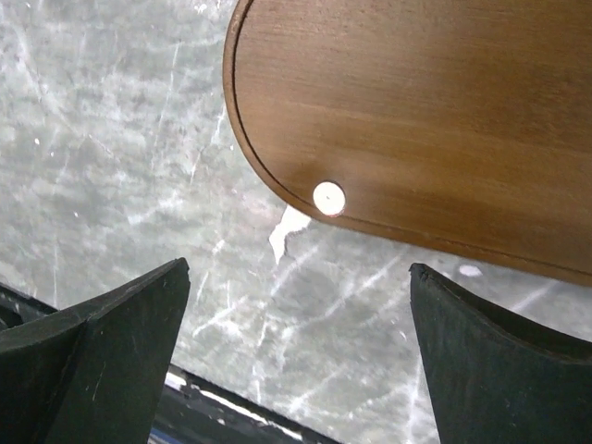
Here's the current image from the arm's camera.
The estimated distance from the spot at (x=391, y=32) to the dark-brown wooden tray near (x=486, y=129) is 4.3 centimetres.
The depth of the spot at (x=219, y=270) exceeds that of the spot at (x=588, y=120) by 10.2 centimetres.
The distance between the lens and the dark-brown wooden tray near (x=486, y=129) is 12.4 centimetres.
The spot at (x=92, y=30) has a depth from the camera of 18.8 centimetres.
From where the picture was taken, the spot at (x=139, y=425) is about 11.1 centimetres away.
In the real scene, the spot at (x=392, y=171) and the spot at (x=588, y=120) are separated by 5.9 centimetres, point to point.
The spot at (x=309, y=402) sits 23.1 centimetres from the camera.
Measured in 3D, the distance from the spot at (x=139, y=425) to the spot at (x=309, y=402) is 13.9 centimetres.
